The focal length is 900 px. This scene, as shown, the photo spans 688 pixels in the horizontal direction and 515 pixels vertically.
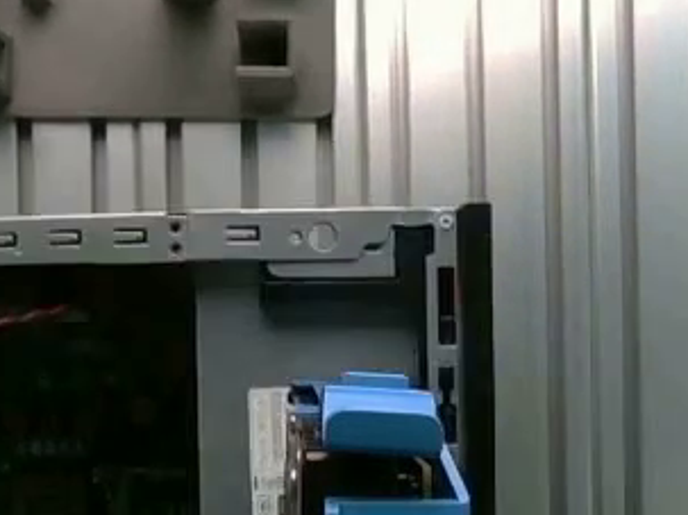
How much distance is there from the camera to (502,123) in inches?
19.16

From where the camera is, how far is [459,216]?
0.306 meters

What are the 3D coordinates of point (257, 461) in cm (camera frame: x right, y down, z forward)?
(-3.0, 7.2, 30.8)

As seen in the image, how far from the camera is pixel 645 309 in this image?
1.575 ft

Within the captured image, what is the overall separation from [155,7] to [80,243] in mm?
219

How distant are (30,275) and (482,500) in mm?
175

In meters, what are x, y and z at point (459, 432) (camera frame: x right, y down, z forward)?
(0.039, 0.059, 0.301)

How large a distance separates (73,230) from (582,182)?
0.287m

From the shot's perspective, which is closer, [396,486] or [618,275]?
[396,486]

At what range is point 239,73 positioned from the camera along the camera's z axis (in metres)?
0.437

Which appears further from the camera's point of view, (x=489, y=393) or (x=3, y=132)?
(x=3, y=132)

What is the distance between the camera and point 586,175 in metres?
0.486

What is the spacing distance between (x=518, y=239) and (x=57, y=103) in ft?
0.825

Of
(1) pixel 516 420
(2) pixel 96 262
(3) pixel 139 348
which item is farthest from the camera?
(1) pixel 516 420

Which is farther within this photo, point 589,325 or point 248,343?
point 589,325

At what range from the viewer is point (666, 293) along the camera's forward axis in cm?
48.2

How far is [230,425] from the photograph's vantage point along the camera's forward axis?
0.309 meters

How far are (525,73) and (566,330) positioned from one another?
0.137 metres

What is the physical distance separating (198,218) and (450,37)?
0.239m

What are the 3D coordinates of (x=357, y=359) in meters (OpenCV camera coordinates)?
(0.005, 0.036, 0.312)

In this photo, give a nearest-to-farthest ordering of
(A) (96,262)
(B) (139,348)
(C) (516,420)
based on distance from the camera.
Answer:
1. (A) (96,262)
2. (B) (139,348)
3. (C) (516,420)

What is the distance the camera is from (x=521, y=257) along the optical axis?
1.575ft

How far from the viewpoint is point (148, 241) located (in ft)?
0.979
